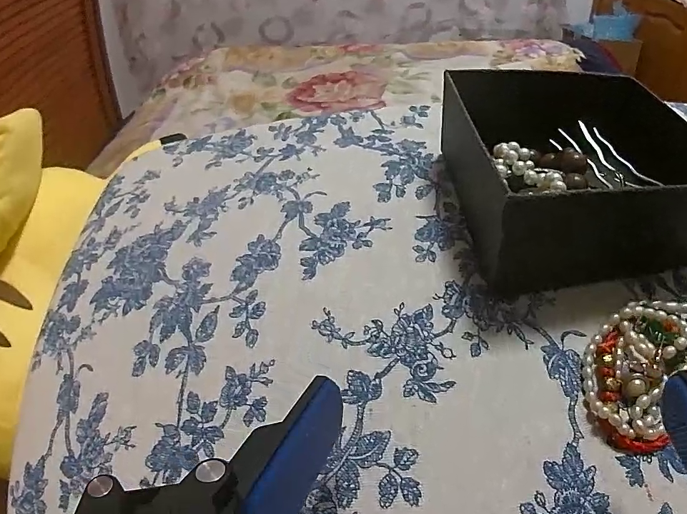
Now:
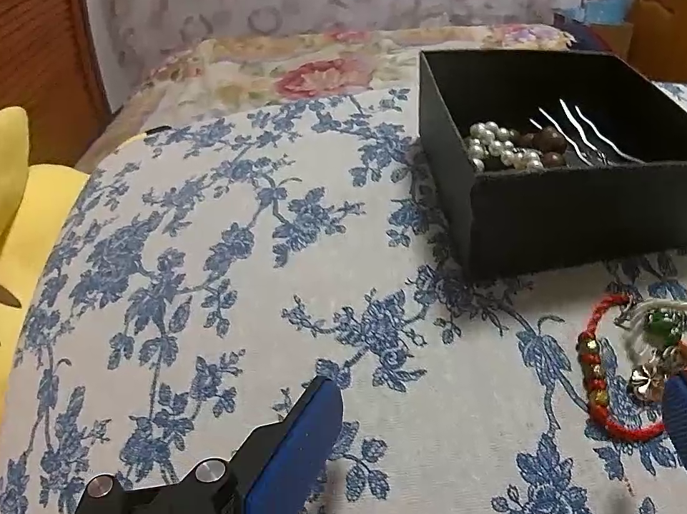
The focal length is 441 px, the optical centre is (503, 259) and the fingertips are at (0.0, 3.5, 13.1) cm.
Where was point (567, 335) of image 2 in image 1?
[588, 349]
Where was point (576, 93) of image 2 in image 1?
[594, 115]
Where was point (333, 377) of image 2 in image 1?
[361, 386]
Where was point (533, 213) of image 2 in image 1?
[556, 231]
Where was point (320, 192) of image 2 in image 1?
[345, 206]
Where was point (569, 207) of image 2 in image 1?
[590, 227]
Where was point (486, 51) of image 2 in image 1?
[508, 71]
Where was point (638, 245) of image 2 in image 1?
[654, 264]
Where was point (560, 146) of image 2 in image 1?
[581, 167]
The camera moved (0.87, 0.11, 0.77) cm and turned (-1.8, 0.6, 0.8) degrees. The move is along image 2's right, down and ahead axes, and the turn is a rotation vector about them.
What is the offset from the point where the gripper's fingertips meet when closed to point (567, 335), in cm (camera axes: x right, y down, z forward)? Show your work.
Match in image 1: (588, 349)
Lens distortion: too large to triangulate
Depth ≈ 17.4 cm
Right of the camera = (x - centre x) · depth / focal length = (567 - 503) · 17.4 / 441 = 2.5 cm
Down from the camera = (y - centre y) · depth / focal length = (335 - 259) · 17.4 / 441 = 3.0 cm
From the fingertips = (right, down, depth) - fingertips = (2.5, 3.0, 17.4) - (0.0, 3.5, 13.1) = (2.5, -0.5, 4.3) cm
Would closing now pinch that exact spot? no
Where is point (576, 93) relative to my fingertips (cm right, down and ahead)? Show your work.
Match in image 1: (594, 115)
Lens distortion: small
Corrected for the turn = (594, 115) rotated by (1.8, -0.6, -0.8) degrees = (588, 99)
Shift in x = 588 - 576 = 12 px
Pixels from centre = 588 - 503 = 85 px
Depth = (focal length · move right - pixels from centre · move ahead) / shift = (441 · 0.87 - 85 · 0.77) / 12 = (383.67 - 65.45) / 12 = 318.22 / 12 = 26.5 cm
Right of the camera ≈ 4.7 cm
Down from the camera ≈ -10.6 cm
From the fingertips = (right, down, depth) - fingertips = (4.7, -10.6, 26.5) - (0.0, 3.5, 13.1) = (4.7, -14.1, 13.4) cm
Would closing now pinch that exact spot? no
